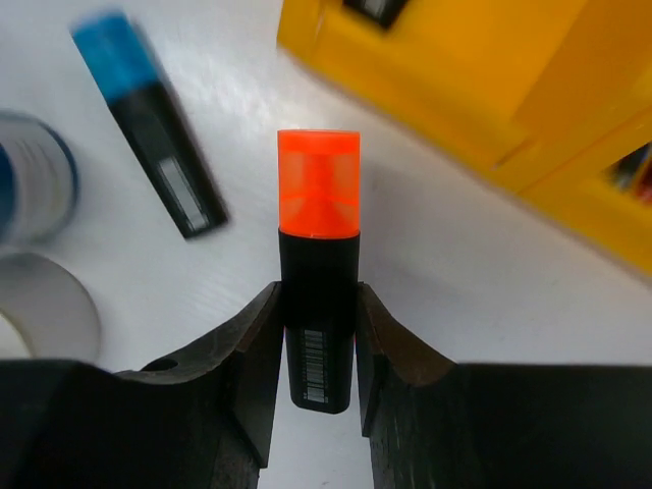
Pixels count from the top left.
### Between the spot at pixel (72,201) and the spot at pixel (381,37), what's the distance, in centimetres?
16.5 centimetres

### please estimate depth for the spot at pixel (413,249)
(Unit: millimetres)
206 millimetres

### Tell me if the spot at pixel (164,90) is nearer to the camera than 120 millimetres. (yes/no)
no

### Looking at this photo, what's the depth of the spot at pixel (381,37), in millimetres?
143 millimetres

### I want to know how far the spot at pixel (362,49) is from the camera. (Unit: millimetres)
148 millimetres

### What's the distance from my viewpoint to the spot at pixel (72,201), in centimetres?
19.6 centimetres

